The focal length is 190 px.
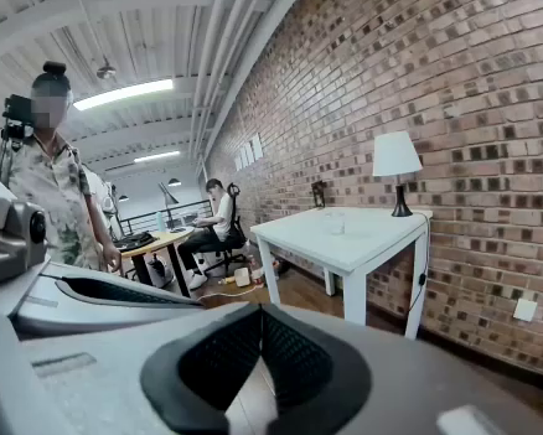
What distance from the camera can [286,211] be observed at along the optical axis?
78.56 inches

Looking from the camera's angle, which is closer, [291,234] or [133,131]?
[291,234]

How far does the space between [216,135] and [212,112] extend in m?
0.540

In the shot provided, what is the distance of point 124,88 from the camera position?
4.760 ft

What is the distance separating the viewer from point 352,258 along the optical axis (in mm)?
509

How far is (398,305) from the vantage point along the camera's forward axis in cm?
99.0

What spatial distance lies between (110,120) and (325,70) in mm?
4292

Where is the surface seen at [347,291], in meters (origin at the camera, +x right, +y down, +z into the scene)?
(0.235, 0.229, 0.536)

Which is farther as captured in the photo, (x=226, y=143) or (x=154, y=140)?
(x=154, y=140)

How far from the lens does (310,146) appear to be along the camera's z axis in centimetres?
140.2

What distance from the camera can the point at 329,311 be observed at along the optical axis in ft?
4.491

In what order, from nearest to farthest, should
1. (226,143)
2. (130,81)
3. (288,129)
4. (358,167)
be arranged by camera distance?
(358,167)
(288,129)
(130,81)
(226,143)

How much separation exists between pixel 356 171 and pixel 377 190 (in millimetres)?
180

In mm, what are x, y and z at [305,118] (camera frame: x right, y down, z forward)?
(274, -778, 1352)

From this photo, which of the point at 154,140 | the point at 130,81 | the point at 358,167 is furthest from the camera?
the point at 154,140

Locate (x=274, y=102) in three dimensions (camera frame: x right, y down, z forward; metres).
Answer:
(0.039, -1.137, 1.660)

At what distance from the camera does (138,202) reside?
4.350 m

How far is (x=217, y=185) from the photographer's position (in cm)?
232.5

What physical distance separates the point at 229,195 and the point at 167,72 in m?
2.193

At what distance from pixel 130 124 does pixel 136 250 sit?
3.932 meters

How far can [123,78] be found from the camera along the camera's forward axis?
6.139 feet

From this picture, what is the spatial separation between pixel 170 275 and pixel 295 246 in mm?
2319

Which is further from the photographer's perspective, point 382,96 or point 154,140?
point 154,140
